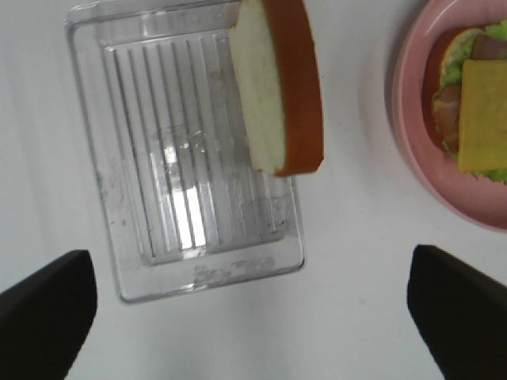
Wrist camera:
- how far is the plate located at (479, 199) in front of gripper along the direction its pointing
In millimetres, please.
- Approx. 191 mm
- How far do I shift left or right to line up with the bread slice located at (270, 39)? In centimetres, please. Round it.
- Right 1 cm
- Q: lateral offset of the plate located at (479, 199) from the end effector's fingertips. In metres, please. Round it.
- Right 0.19 m
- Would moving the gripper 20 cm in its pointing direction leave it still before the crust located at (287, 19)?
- No
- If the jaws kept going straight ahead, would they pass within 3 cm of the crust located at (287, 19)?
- No
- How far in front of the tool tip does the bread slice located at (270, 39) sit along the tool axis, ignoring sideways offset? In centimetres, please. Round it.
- Approx. 9 cm
